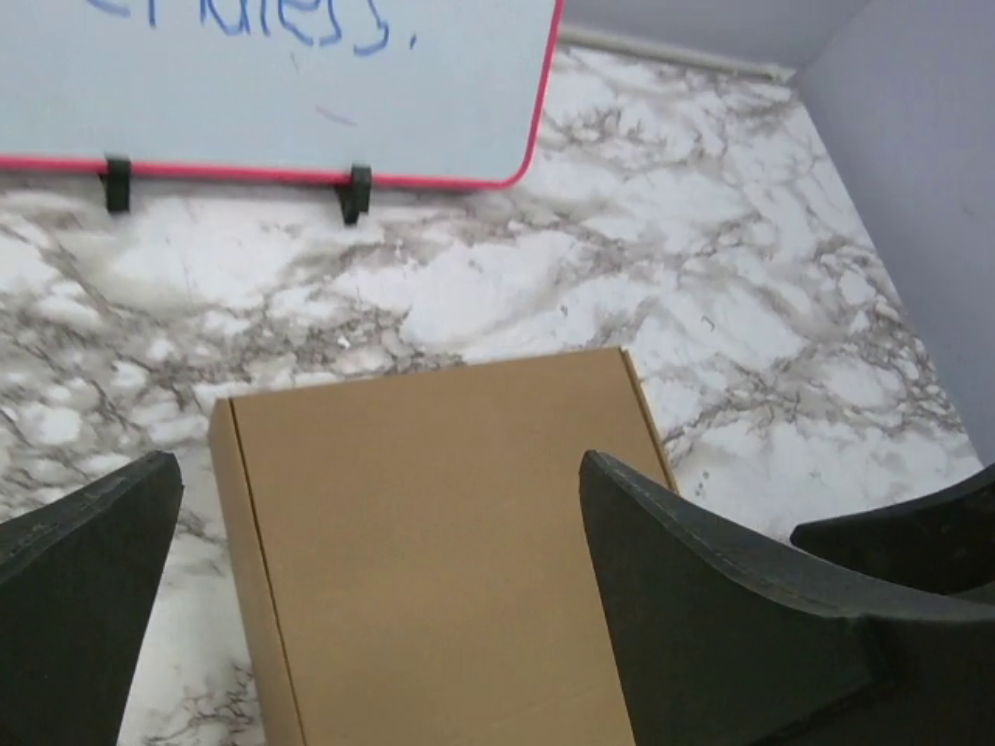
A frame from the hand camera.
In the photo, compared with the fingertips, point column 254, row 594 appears lower.
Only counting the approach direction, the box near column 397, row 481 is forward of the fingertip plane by 4.0 in.
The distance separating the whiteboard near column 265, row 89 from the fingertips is 13.0 in.
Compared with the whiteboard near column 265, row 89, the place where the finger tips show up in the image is lower.
